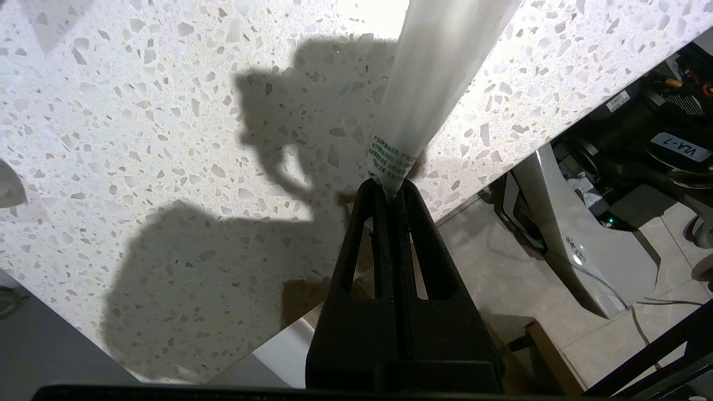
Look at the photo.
Question: Which one's nearer, the spot at pixel (111,22) or the spot at pixel (235,291)?
Answer: the spot at pixel (111,22)

Question: Tell me which of the spot at pixel (537,288) and the spot at pixel (561,218) sits nearer to the lens.
Answer: Closer: the spot at pixel (561,218)

Question: Depth of the spot at pixel (639,312) from the viewer in meters? Round it.
Answer: I'd say 1.14 m.

Question: How far into the scene is the spot at pixel (639,297), counting from the camera in meters? Round it.
Answer: Looks like 0.83 m.

Question: Please compute the straight-line distance between the spot at pixel (111,22) and the spot at pixel (639,312). (in meters) Round it.
Answer: Approximately 1.47 m.

Question: What's the z-distance of the spot at pixel (43,281) from the camera in meters? Round it.
Answer: Maybe 0.15 m.

Question: Say how far the spot at pixel (43,281) is from the spot at pixel (561,218). (in meters) Round it.
Answer: Just about 0.85 m.

